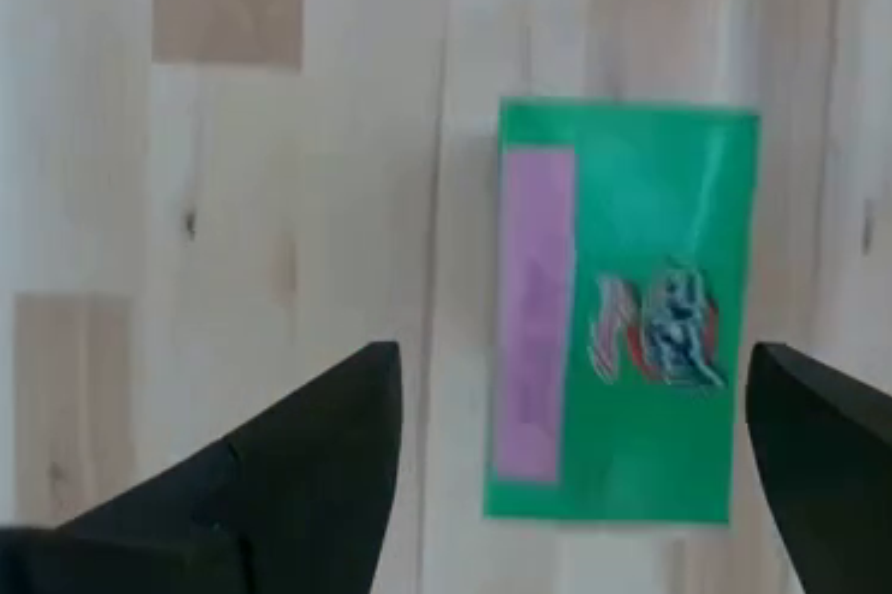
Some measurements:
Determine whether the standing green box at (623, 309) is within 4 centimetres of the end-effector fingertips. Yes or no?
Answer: yes
